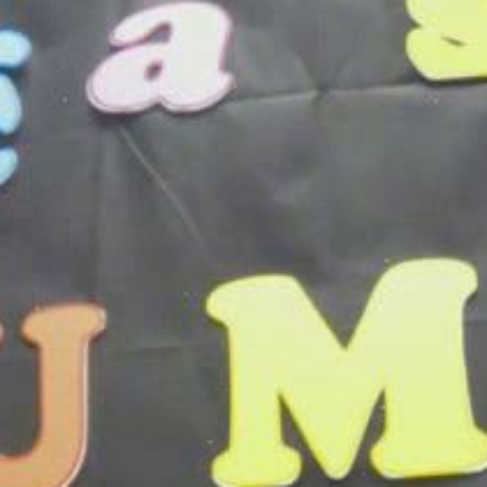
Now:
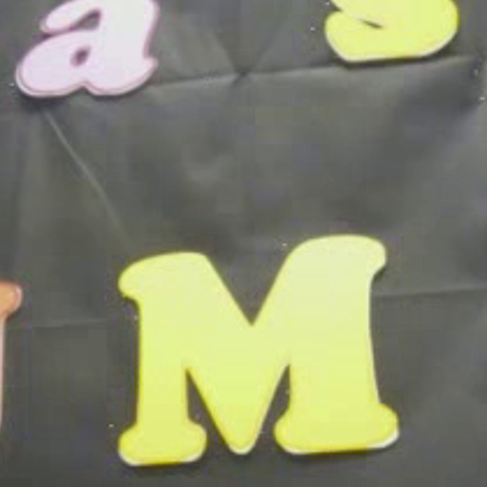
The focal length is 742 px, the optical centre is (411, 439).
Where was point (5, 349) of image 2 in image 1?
[89, 371]
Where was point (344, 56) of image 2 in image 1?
[426, 74]
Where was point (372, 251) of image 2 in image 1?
[463, 274]
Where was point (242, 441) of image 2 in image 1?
[337, 466]
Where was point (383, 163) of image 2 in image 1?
[470, 183]
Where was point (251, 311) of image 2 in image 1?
[344, 335]
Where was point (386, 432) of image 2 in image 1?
[482, 456]
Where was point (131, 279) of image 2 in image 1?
[218, 301]
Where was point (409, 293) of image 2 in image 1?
out of view
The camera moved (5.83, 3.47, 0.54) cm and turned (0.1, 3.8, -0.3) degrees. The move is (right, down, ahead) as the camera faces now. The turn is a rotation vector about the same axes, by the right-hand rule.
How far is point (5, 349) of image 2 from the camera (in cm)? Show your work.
Same point in image 1: (89, 371)
Lens distortion: too large to triangulate
Estimated depth ≈ 90.9 cm
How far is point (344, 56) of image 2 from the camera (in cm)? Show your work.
Same point in image 1: (426, 74)
Lens distortion: too large to triangulate
Estimated depth ≈ 93.1 cm
